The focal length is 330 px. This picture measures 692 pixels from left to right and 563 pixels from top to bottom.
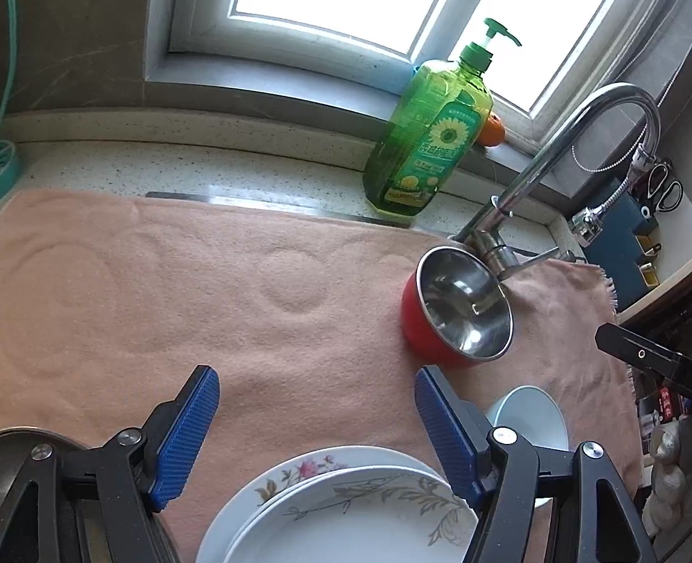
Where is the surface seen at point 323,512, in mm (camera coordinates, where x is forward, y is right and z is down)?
(168, -11, 143)

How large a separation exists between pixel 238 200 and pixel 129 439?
322mm

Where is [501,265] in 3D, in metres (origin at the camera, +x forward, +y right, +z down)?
(0.363, 0.185, -0.018)

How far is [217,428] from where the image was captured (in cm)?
19.7

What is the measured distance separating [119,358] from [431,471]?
241mm

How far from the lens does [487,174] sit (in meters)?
0.508

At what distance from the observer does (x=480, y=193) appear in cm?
53.3

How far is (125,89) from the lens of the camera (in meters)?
0.288

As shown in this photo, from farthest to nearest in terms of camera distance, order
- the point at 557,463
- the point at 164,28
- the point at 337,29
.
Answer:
the point at 337,29 > the point at 164,28 > the point at 557,463

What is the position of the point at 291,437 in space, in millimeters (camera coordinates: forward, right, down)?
(215, -37, 111)

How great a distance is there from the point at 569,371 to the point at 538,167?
0.884 feet

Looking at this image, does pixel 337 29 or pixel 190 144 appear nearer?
pixel 190 144

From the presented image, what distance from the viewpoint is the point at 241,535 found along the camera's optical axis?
0.127 m

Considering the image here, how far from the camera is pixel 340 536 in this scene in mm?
166

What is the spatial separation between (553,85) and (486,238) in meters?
0.483

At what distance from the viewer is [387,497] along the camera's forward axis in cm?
18.4

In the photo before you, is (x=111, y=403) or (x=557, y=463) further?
(x=111, y=403)

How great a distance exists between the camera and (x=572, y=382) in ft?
1.180

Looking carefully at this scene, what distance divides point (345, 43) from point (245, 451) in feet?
1.698

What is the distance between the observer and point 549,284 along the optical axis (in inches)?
17.52

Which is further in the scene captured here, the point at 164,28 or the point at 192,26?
the point at 192,26

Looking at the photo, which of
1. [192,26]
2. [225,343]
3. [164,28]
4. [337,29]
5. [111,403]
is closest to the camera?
[111,403]

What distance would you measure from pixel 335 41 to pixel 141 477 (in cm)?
52.5
